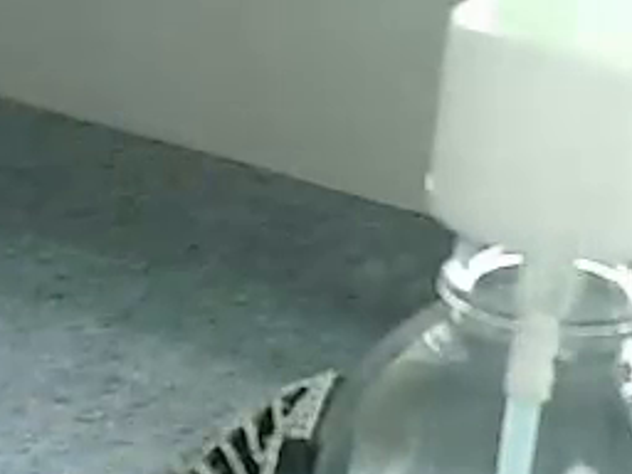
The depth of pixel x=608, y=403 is 0.089 m.
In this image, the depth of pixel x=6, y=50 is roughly 0.704 m.
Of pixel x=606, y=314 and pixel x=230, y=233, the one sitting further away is pixel x=230, y=233.
